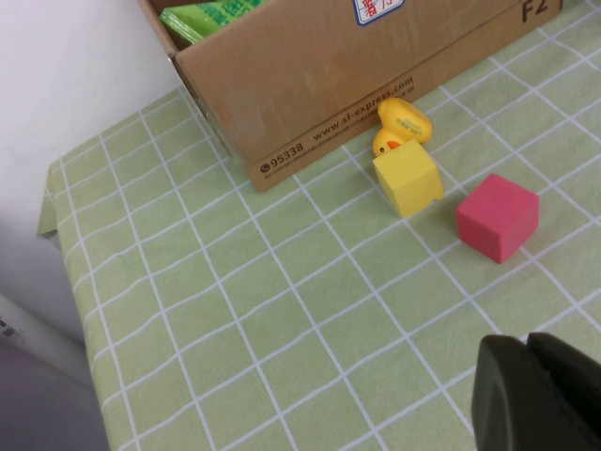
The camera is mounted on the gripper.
Do you know how wide the yellow block at (408, 173) is?
[A] 1.7 inches
[B] 0.4 inches
[C] 0.9 inches
[D] 3.3 inches
[A]
Could a parallel gripper set to 3 inches close around the red block at (498, 216)?
[A] Yes
[B] No
[A]
What's the camera depth reading for the red block at (498, 216)?
[A] 29.5 inches
[B] 59.3 inches
[C] 14.7 inches
[C]
